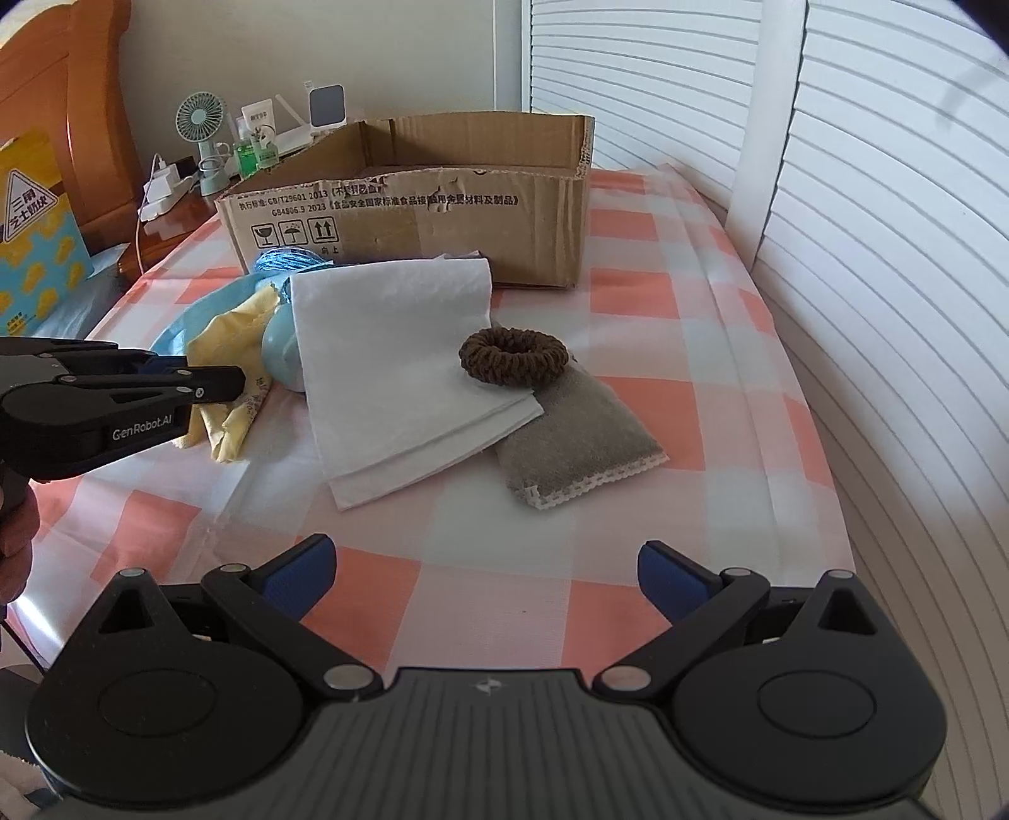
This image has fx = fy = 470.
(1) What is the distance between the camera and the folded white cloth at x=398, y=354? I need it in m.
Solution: About 0.216 metres.
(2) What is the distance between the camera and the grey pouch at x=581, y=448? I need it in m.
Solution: About 0.185 metres.
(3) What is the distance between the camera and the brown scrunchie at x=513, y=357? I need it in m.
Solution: About 0.198 metres.
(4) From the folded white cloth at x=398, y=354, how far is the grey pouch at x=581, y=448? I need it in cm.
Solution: About 9.6 centimetres.
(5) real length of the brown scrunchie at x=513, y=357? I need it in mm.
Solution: About 49 millimetres.
